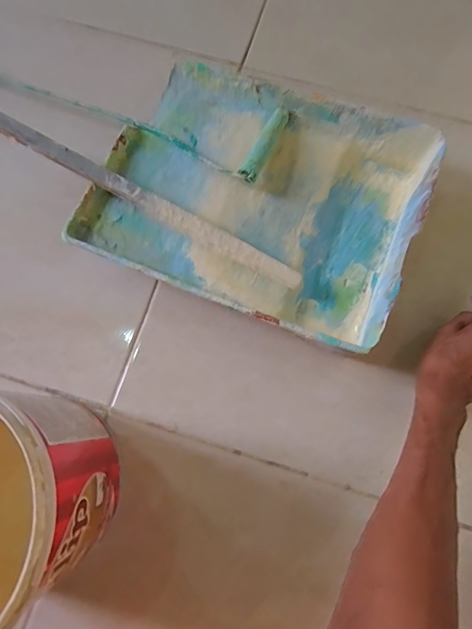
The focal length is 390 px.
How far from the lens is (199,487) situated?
16.68 inches

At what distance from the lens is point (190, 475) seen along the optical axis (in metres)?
0.43

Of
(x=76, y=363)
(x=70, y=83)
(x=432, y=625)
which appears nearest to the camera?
(x=432, y=625)

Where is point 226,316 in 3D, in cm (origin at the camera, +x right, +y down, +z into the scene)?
(-1.1, 0.3, 46.5)

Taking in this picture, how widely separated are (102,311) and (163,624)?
1.119 feet

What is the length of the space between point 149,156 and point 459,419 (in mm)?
449

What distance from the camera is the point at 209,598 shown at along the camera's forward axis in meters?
0.40

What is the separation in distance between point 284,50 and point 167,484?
0.62 m

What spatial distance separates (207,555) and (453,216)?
49.0 cm

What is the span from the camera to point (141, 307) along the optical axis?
18.95 inches

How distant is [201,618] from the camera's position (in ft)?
1.29

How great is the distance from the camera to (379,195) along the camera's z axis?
51.5cm

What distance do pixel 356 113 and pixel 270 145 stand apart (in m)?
0.11

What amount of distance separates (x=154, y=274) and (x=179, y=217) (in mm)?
75

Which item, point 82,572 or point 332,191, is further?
point 332,191

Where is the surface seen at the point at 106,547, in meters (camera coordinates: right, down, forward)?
(-0.134, 0.241, 0.408)

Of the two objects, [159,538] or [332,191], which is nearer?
[159,538]

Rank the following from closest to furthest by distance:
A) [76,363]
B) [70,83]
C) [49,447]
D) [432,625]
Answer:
[432,625] < [49,447] < [76,363] < [70,83]

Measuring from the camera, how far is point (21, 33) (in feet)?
2.02

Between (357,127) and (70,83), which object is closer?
(357,127)

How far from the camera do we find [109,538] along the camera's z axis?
1.347 feet

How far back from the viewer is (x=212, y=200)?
483 mm

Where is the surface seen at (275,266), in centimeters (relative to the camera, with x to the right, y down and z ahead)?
(4.4, -5.4, 44.7)
